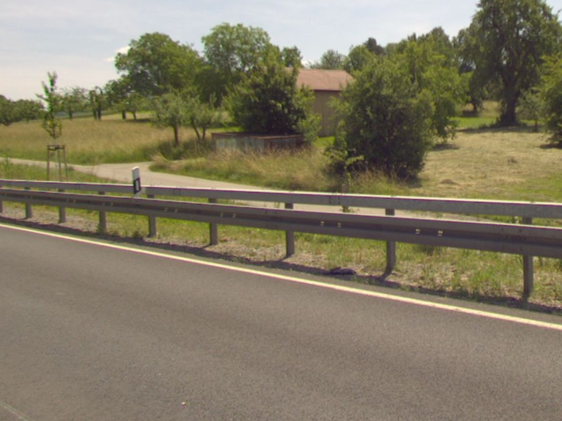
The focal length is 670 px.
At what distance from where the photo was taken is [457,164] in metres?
34.7

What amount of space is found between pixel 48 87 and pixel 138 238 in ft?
58.4

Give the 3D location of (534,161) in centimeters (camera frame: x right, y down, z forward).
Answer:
(1405, -257, 3531)

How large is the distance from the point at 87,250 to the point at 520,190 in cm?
1859

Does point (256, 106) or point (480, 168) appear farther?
point (256, 106)

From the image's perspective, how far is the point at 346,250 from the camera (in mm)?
10027

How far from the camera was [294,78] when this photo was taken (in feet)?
118

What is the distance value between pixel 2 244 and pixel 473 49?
66.8m

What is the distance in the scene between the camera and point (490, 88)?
66.0m

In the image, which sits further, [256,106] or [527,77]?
[527,77]

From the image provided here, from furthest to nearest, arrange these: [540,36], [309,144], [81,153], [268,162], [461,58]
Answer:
[461,58]
[540,36]
[81,153]
[309,144]
[268,162]

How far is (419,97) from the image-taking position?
27.3 metres

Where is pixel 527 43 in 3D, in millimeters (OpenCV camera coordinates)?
(25262, -16588, 64477)

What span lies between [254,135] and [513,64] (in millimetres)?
36610

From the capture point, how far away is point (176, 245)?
11991 millimetres

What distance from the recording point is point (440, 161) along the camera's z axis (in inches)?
1479

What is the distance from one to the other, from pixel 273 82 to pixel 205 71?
46.8 metres

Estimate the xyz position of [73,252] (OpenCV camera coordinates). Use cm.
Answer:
(-328, 62, 1153)

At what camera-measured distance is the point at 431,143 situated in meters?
28.6

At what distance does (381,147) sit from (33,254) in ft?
62.5

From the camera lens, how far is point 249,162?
31649 mm

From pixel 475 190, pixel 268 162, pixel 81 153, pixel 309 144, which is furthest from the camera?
pixel 81 153
